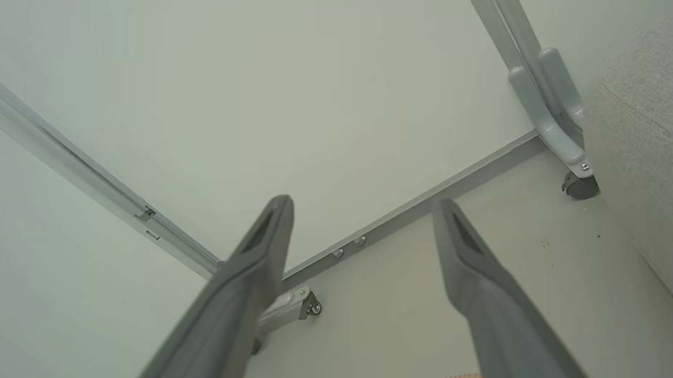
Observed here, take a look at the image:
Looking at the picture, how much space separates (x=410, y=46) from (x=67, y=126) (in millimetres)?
851

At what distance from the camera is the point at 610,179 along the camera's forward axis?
15.06 inches

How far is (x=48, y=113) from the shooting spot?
2.801 ft

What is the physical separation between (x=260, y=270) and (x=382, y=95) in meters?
0.736

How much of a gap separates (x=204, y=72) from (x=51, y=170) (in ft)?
1.373

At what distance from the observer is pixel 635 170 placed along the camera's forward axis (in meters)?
0.317

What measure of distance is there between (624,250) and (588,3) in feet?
1.535

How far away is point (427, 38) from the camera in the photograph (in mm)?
701

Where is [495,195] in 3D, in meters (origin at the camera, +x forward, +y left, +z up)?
(0.833, -0.385, -0.015)

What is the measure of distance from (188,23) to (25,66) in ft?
1.372

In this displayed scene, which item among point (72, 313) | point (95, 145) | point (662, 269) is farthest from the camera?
point (95, 145)

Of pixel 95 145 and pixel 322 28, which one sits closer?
pixel 322 28

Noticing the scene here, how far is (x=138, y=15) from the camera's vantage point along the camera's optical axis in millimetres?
714

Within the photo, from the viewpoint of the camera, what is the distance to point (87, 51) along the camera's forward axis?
2.499ft

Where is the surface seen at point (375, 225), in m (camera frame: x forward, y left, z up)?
(0.975, -0.108, -0.101)

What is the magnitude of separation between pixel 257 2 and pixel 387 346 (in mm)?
761

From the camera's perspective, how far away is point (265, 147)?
869mm

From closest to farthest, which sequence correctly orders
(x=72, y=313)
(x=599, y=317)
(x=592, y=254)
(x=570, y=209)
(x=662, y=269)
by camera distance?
1. (x=662, y=269)
2. (x=599, y=317)
3. (x=592, y=254)
4. (x=570, y=209)
5. (x=72, y=313)

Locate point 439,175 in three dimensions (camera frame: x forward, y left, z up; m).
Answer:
(0.873, -0.259, 0.033)

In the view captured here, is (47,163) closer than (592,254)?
No

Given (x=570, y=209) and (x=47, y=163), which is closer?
(x=570, y=209)

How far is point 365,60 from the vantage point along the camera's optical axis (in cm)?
73.5

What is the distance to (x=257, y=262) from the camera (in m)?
0.086
